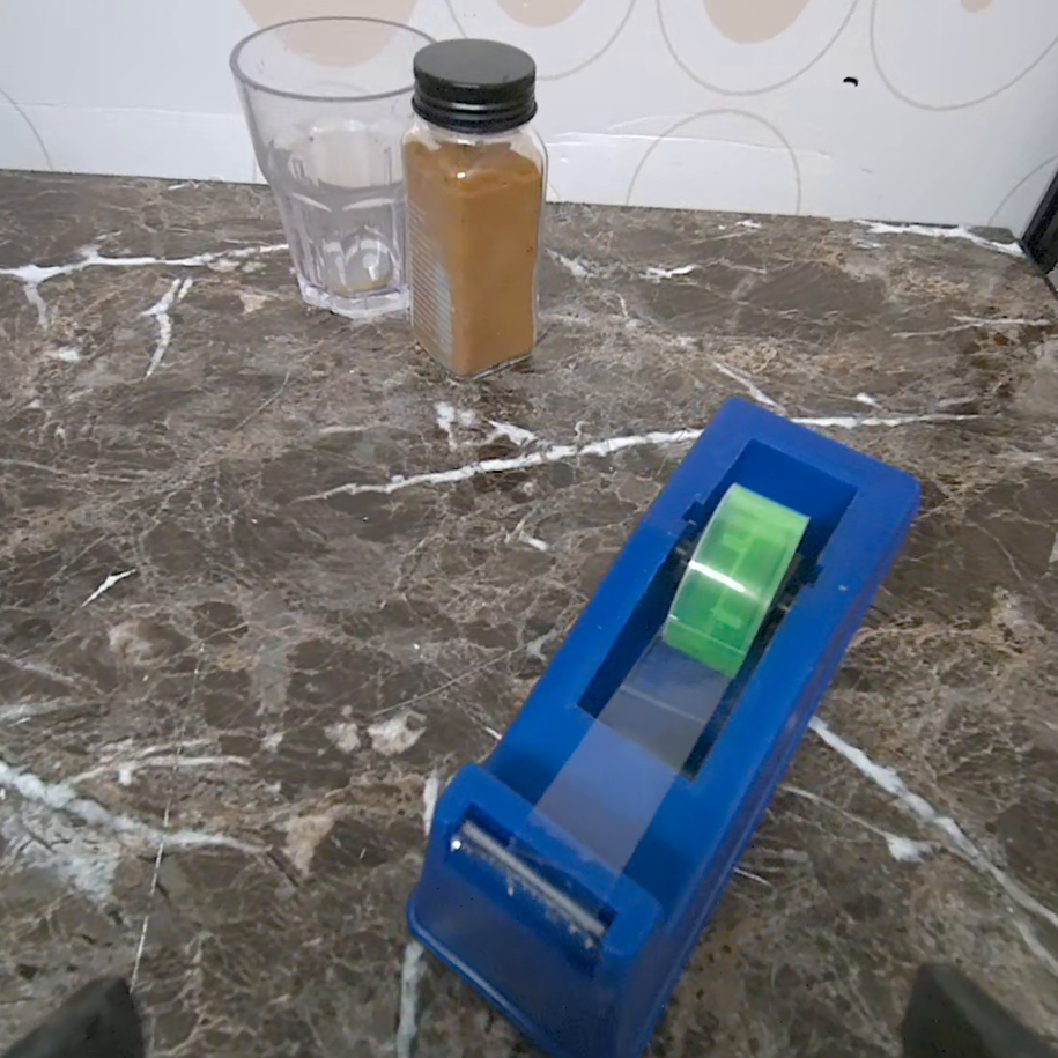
Edge to edge, the black lid spans 3.9 centimetres.
As far as I can tell, the black lid is 25.2 centimetres from the camera.
Relative to the camera, the green roll sits at a depth of 17.3 centimetres.
